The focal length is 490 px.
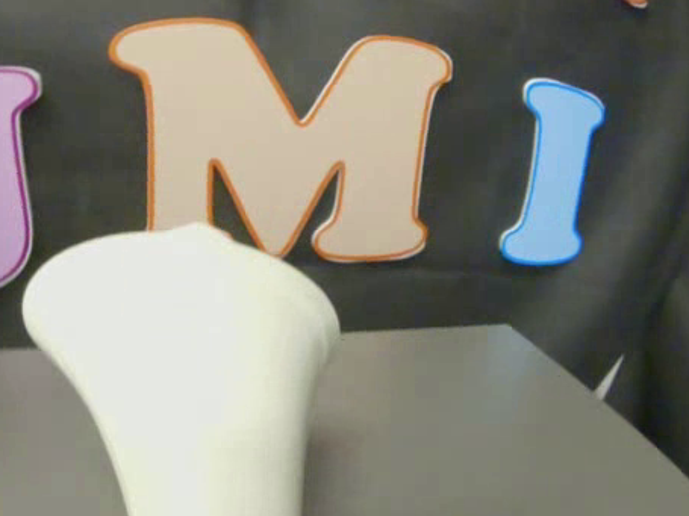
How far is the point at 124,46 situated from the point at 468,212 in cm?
42.2

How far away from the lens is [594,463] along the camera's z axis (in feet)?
1.015

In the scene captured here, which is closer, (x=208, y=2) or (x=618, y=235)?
(x=208, y=2)

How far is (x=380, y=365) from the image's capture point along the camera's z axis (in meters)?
0.426

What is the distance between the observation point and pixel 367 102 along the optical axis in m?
0.484

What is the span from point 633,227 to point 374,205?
466 millimetres

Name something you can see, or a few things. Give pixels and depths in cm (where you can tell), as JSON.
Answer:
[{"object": "flat grey worktop", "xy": [509, 477], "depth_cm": 28.7}, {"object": "white plastic garment steamer", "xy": [197, 459]}]

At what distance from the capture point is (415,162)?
526 millimetres

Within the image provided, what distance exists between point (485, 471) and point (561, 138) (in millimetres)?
494

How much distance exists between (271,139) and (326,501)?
0.370m

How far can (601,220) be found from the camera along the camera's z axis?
2.163 feet

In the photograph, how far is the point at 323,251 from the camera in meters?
0.529

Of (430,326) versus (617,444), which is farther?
(430,326)

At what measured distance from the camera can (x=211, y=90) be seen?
429 millimetres

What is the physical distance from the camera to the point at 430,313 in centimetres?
61.2

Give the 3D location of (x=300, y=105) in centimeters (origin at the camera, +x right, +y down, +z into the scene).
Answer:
(-3.5, -17.6, 46.3)

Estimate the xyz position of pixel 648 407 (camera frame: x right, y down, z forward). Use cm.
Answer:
(64.2, 29.0, 80.4)
